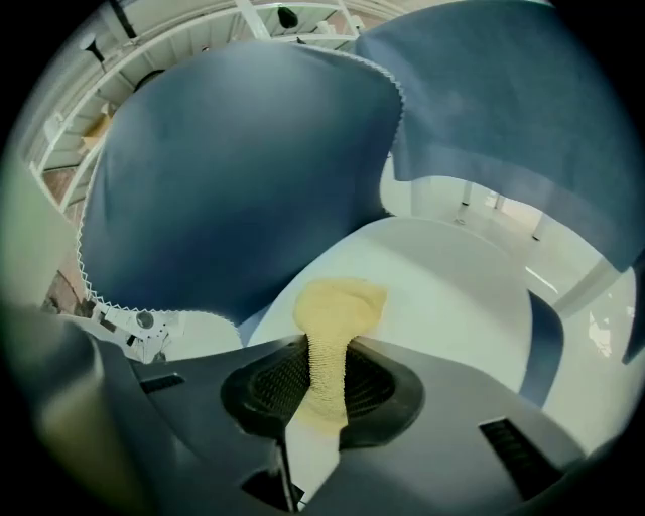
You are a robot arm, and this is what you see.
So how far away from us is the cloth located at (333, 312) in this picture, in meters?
0.104 m

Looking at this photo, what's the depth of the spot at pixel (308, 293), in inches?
4.7 in

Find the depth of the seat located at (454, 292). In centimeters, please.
14.0 cm

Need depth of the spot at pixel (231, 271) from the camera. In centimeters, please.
19.5 cm

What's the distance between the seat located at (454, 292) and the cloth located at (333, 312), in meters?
0.144 m

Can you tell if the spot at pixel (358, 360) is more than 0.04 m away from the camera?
yes

